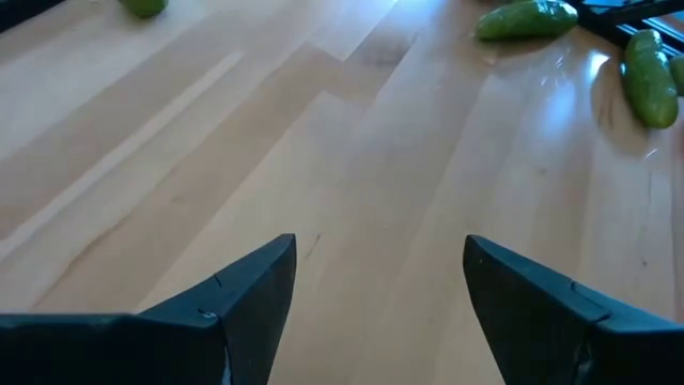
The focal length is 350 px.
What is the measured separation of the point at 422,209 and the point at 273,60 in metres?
0.20

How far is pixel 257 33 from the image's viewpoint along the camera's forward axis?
355mm

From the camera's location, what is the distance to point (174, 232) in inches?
9.63

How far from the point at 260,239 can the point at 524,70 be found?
0.38m

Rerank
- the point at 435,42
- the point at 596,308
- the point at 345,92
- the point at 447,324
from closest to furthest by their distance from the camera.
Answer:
the point at 596,308 < the point at 447,324 < the point at 345,92 < the point at 435,42

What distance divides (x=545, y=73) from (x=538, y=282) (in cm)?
45.5

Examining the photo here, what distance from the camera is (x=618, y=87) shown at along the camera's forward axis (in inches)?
17.99

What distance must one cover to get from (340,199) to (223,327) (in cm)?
22.3

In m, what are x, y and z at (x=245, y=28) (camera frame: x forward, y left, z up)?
(0.356, 0.103, 0.174)

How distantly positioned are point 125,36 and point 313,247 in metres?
0.26

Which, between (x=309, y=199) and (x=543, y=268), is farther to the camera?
(x=309, y=199)

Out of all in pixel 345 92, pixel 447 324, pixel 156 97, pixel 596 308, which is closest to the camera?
pixel 596 308

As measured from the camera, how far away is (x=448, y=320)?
0.26 meters

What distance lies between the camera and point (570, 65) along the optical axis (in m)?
0.46

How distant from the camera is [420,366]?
23.9 cm

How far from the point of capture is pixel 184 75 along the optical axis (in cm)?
31.0

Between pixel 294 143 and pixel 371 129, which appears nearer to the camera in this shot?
pixel 294 143

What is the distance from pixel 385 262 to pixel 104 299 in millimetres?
191

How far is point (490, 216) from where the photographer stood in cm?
31.0

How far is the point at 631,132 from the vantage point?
0.42m

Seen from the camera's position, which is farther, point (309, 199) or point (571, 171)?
point (571, 171)

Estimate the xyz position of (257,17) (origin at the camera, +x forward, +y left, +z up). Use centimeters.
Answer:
(36.6, 9.4, 19.0)

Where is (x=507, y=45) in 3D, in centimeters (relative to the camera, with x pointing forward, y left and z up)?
(44.5, -21.0, 19.6)
